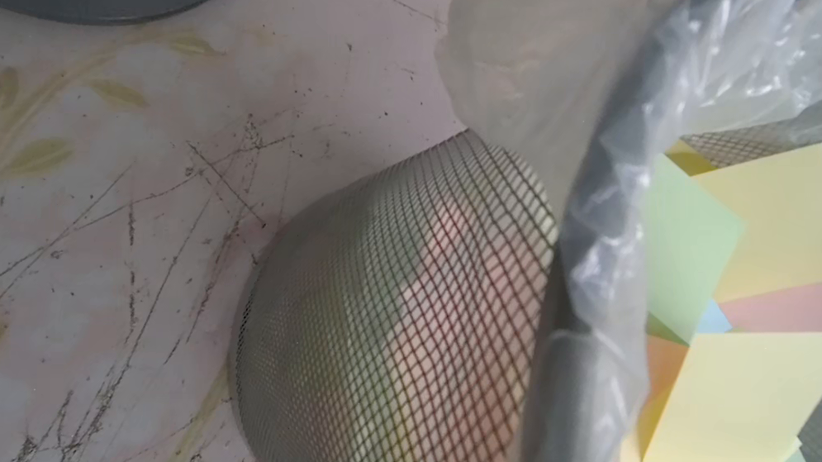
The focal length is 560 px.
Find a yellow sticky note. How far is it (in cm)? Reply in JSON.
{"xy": [781, 197], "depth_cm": 20.9}
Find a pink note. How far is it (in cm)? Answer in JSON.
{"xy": [797, 310], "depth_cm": 22.2}
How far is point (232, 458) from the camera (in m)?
0.29
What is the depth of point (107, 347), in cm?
26.0
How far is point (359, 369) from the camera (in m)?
0.16
